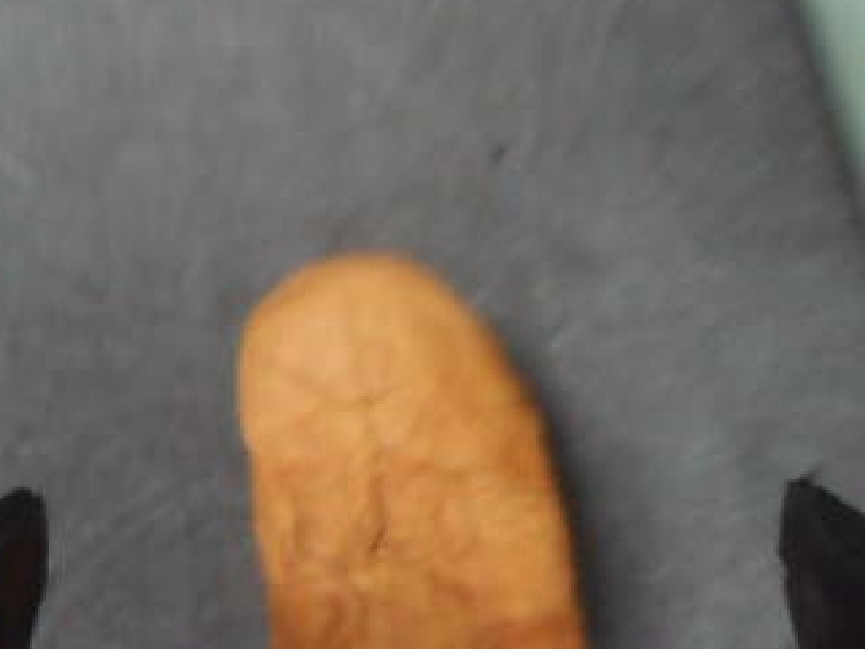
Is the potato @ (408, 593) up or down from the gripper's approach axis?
Down
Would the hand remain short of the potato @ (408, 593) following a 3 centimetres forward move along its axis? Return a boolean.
True
